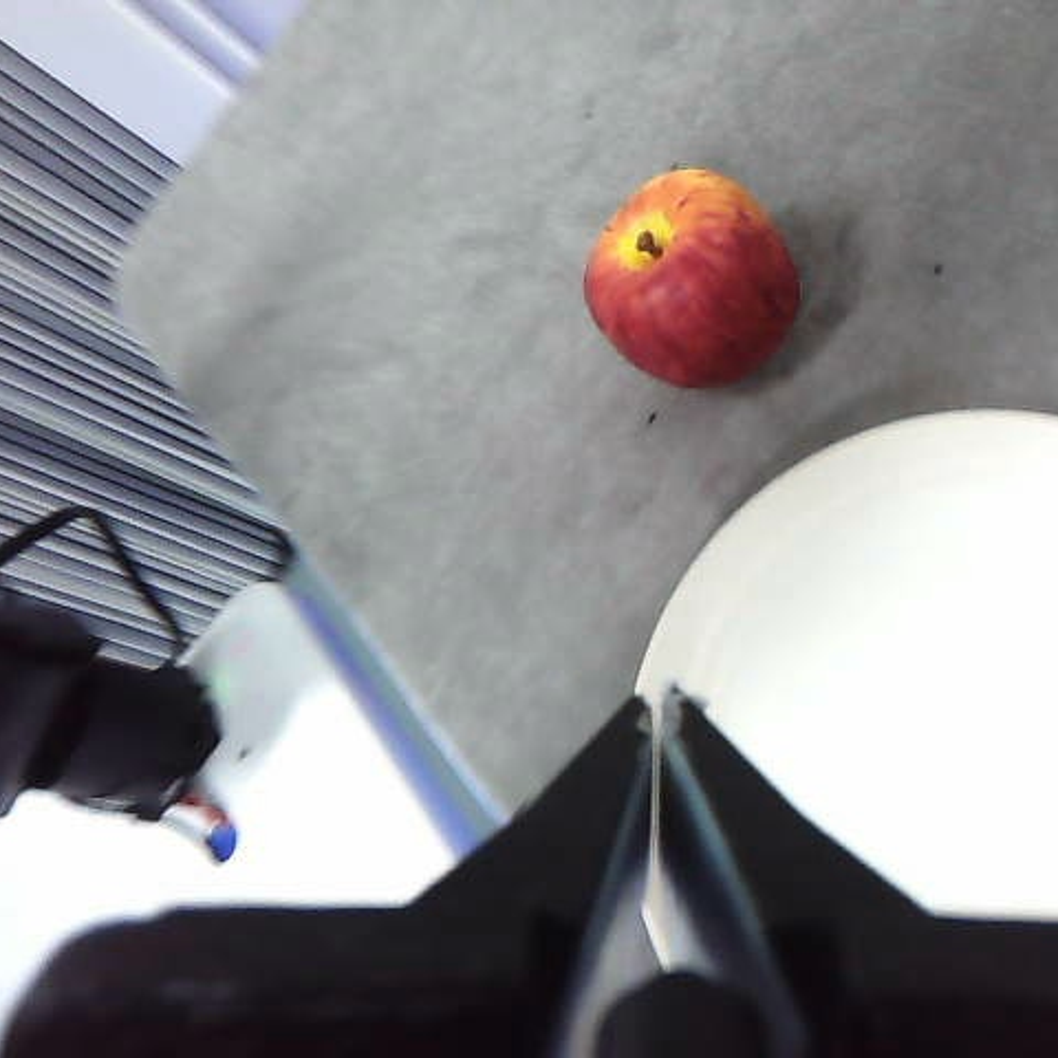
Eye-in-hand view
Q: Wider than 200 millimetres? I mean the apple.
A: No
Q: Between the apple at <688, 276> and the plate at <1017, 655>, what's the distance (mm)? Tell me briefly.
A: ~160 millimetres
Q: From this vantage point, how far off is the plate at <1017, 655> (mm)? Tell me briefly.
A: It's 298 millimetres away.
